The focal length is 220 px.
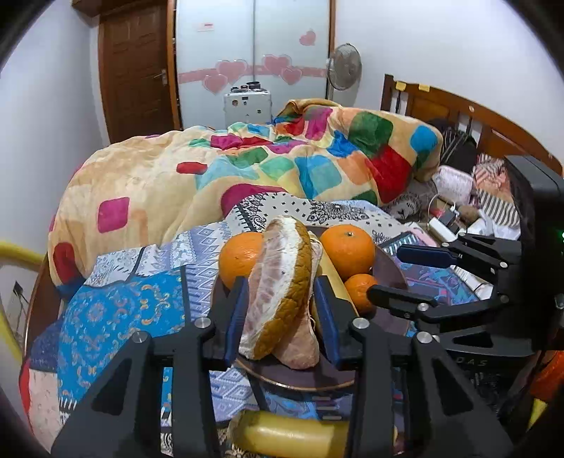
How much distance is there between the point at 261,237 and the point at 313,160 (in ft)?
1.389

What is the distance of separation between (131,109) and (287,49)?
1.764 metres

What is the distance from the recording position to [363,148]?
0.634 m

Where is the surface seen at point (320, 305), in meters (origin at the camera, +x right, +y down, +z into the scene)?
(0.018, 0.038, 0.099)

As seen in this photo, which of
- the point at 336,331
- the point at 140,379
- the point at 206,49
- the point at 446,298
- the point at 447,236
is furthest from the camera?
the point at 206,49

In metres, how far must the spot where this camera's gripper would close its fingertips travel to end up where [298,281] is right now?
0.013

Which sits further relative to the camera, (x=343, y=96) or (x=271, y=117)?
(x=343, y=96)

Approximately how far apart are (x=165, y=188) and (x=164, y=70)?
221.6cm

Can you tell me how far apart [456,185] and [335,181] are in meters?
0.616

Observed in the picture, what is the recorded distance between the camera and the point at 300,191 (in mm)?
487

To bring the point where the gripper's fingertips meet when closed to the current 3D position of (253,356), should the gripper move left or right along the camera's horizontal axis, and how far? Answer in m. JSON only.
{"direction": "left", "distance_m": 0.022}

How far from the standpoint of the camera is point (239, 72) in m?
1.524

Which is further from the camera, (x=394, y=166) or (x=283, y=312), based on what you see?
(x=394, y=166)

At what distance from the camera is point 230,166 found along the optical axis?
0.476 m

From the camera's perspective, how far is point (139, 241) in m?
0.359

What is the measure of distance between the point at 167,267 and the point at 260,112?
1.470 meters

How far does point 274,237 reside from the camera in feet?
0.533

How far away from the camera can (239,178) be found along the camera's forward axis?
41.9cm

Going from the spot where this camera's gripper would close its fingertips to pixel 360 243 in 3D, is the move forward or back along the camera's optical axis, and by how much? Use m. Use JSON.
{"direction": "forward", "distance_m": 0.073}

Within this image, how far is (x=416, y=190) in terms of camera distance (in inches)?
24.47

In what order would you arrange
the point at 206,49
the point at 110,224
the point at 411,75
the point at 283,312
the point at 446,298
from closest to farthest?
the point at 283,312, the point at 446,298, the point at 110,224, the point at 411,75, the point at 206,49

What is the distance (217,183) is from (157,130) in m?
2.277

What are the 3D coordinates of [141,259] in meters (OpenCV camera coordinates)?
(-0.253, 0.058, 0.326)

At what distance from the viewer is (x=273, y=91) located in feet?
5.658

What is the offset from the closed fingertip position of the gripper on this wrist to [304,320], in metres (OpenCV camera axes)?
(0.016, 0.034, 0.018)

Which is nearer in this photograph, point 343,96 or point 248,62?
point 248,62

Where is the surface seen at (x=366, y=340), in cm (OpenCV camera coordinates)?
(3.0, 4.0, 6.5)
